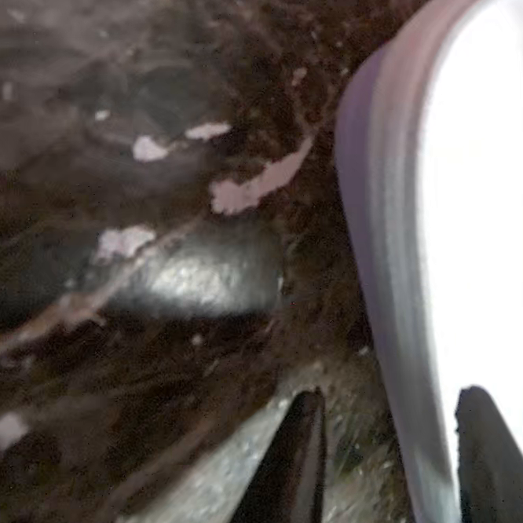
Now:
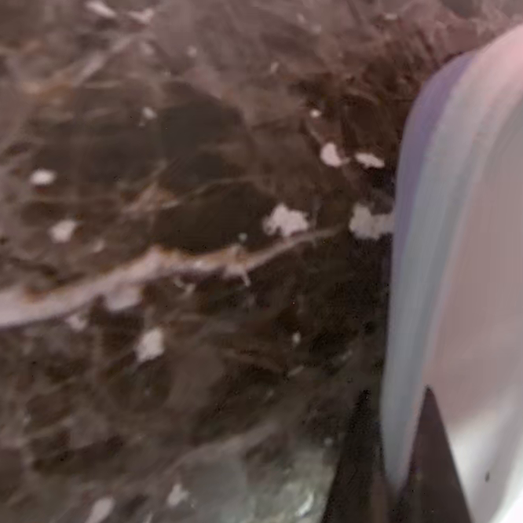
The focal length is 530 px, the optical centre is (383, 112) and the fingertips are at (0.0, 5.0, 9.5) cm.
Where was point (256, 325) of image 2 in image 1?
[138, 352]
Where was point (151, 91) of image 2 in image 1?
out of view
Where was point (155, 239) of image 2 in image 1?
out of view
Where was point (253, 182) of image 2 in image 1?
[52, 225]
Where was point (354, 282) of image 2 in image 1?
[248, 257]
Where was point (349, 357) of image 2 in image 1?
[273, 326]
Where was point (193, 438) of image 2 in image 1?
[115, 477]
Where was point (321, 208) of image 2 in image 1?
[164, 210]
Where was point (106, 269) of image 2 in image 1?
out of view
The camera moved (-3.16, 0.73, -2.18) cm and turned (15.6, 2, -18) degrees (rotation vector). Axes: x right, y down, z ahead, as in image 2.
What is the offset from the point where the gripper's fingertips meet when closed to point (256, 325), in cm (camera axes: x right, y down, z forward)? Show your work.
Same point in image 1: (138, 352)
Lens distortion: small
Corrected for the turn = (138, 352) rotated by (-15.6, -2, 18) degrees = (-26, 445)
Disparity in x = -26 - 256 = -282 px
Pixels from centre = -26 - 383 = -409 px
Depth = (focal length × move right - pixels from centre × move ahead) / disparity = (530 × (-3.16) - (-409) × (-2.18)) / (-282) = (-1674.8 - 891.62) / (-282) = -2566.42 / (-282) = 9.1 cm
Right of the camera ≈ -2.2 cm
Down from the camera ≈ 3.4 cm
From the fingertips = (right, down, depth) - fingertips = (-2.2, 3.4, 9.1) - (0.0, 5.0, 9.5) = (-2.2, -1.6, -0.4) cm
Would closing now pinch that exact spot? maybe
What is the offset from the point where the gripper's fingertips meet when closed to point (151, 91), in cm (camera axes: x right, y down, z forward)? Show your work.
Same point in image 1: out of view, so can't triangulate
Depth ≈ 7.6 cm
Right of the camera = (x - centre x) × depth / focal length = (151 - 383) × 7.6 / 530 = -3.3 cm
Down from the camera = (y - centre y) × depth / focal length = (91 - 112) × 7.6 / 530 = -0.3 cm
From the fingertips = (right, down, depth) - fingertips = (-3.3, -0.3, 7.6) - (0.0, 5.0, 9.5) = (-3.3, -5.3, -1.9) cm
Would closing now pinch that exact spot? no
